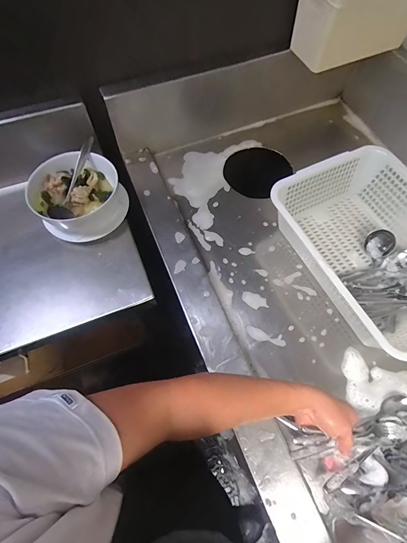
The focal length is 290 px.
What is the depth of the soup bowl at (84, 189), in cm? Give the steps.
Edges: (25, 196), (123, 196)
Real size ~ 21.3 cm
Apparent size = 123 - 25 = 98 px
Distance = focal length * real size / apparent size = 290 * 21.3 / 98 = 63.0 cm
